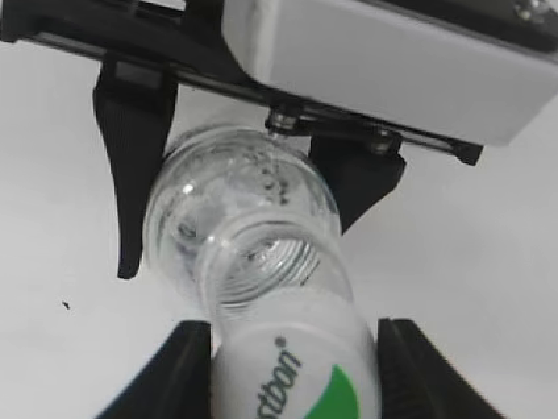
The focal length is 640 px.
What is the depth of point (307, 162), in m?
0.190
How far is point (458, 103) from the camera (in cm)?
13.5
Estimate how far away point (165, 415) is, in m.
0.086
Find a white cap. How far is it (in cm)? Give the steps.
Position in the image: (295, 377)
Endpoints: (212, 385), (378, 385)
Span in the image = 378 - 212 = 166 px
Real span ≈ 2.8 cm
Distance = focal length · real span / span in the image = 640 · 2.8 / 166 = 10.8 cm
